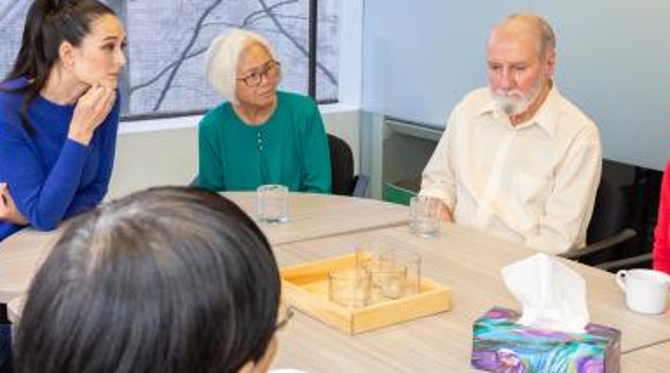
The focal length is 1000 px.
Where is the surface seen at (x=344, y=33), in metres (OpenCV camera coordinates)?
(0.05, -0.82, 5.33)

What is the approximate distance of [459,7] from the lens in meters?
4.66

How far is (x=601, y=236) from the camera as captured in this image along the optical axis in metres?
3.07

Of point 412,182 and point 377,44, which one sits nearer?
point 412,182

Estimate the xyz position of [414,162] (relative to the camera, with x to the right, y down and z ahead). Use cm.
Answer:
(41, -12, 521)

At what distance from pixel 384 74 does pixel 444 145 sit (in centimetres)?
196

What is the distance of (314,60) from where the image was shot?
5.29 m

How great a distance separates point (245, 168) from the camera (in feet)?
11.7

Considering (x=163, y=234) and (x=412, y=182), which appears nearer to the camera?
(x=163, y=234)

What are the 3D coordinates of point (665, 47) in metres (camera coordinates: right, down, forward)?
(1.24, -0.52, 3.76)

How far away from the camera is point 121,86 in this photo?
4.66 meters

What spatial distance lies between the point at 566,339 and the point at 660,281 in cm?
46

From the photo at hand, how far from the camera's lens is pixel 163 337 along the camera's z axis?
847 mm

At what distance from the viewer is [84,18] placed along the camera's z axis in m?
2.99

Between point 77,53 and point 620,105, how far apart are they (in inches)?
83.7

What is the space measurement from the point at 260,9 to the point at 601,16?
5.79 feet

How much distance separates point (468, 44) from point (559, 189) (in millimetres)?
1806

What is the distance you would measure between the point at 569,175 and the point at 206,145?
130 cm

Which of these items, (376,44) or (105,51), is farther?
(376,44)

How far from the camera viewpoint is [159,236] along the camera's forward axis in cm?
86

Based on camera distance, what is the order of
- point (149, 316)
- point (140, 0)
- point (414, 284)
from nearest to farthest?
point (149, 316), point (414, 284), point (140, 0)

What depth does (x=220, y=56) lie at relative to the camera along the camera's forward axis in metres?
3.46

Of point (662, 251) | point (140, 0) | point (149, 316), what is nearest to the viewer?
point (149, 316)
